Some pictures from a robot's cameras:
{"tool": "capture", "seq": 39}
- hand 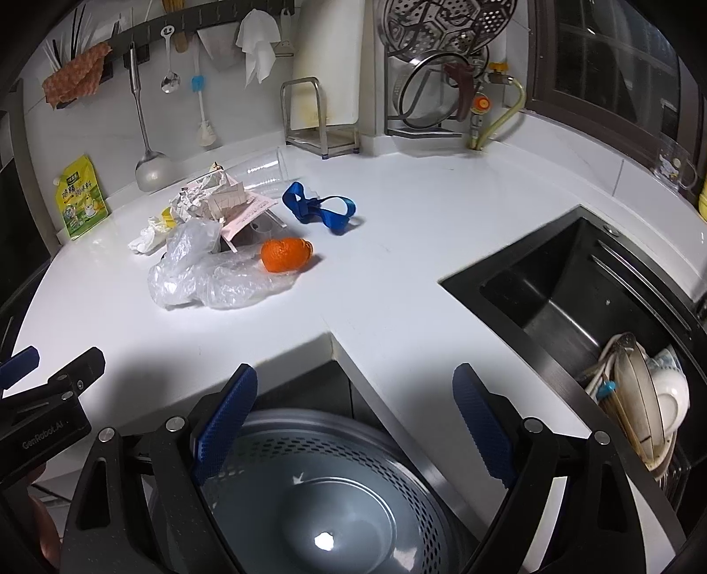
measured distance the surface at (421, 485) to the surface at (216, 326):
19.5 cm
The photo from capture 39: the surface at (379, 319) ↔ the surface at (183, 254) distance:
16.0 cm
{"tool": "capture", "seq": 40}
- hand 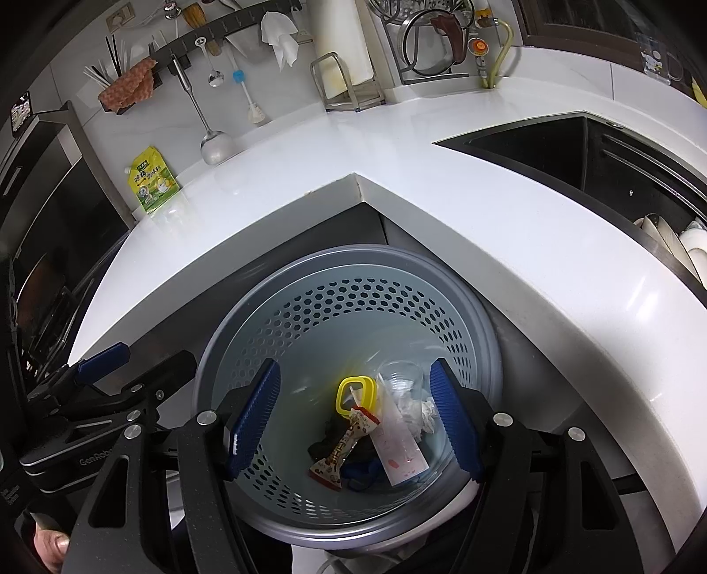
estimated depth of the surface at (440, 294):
22.2 cm
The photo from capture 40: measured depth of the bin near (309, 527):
12.5 cm
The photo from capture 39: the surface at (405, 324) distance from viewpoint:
18.3 cm
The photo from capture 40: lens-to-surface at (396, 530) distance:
11.0 cm
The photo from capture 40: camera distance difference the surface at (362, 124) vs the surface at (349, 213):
11.9 cm
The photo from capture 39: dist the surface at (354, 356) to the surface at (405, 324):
4.3 cm
